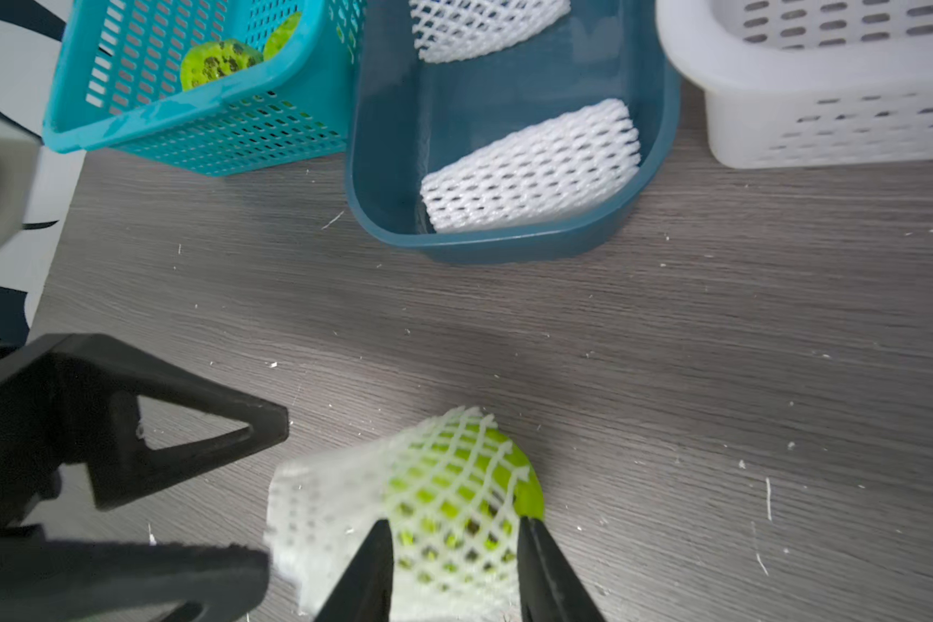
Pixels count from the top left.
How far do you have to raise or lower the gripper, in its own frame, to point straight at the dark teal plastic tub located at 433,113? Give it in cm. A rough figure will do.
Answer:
up: 10 cm
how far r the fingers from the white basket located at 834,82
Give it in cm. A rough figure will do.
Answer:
14 cm
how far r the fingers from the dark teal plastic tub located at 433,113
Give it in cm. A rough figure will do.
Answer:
25 cm
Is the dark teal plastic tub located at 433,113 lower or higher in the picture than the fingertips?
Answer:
higher
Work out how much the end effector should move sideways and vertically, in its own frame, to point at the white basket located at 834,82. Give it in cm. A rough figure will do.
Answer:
right: 9 cm, up: 10 cm
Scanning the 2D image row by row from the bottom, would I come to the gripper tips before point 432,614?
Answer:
no
